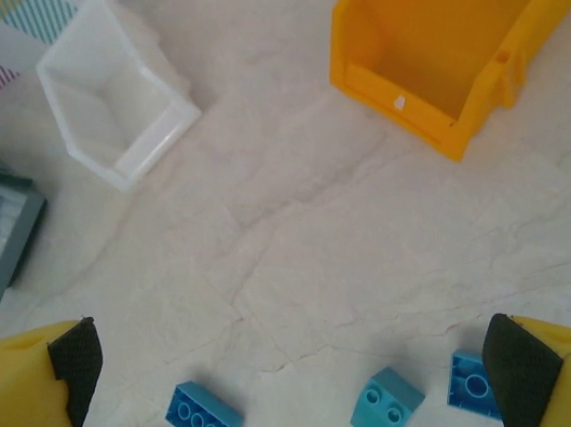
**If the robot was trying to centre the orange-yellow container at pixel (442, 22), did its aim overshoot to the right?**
No.

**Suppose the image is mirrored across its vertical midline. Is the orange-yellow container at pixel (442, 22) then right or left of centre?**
Left.

